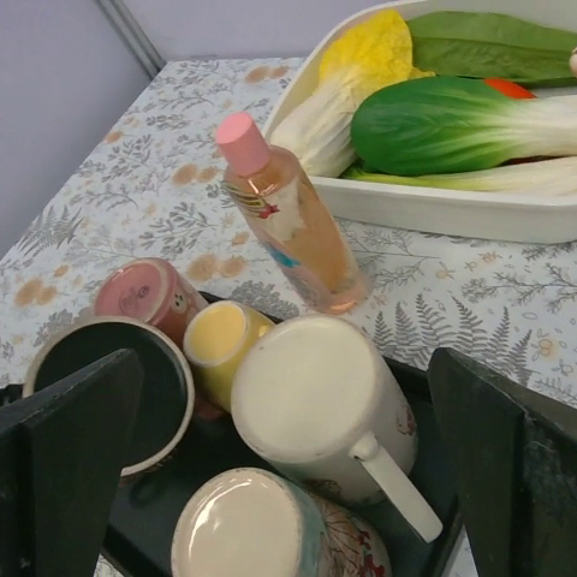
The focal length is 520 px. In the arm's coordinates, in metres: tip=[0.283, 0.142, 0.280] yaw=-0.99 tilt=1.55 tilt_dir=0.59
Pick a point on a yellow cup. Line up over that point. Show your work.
Yellow cup: at (224, 337)
Going straight down, the gripper lands at: (424, 526)
Gap right in the picture ≈ -0.117 m
Gap up in the picture ≈ 0.133 m
Picture right, in the arm's axes = (cos(yaw), sin(yaw)) = (cos(-0.99), sin(-0.99)) = (0.549, -0.836)
Picture up, in the arm's axes = (-sin(yaw), cos(yaw)) = (0.836, 0.549)
Move = gap right * picture right + gap up * picture up = -0.117 * (0.549, -0.836) + 0.133 * (0.836, 0.549) = (0.047, 0.171) m
Goal = tip + move = (0.283, 0.142) + (0.047, 0.171) = (0.330, 0.313) m
Distance to move = sqrt(0.047^2 + 0.171^2) = 0.177 m
Lined up before moving (within 0.02 m)? 0.177 >= 0.02, so no
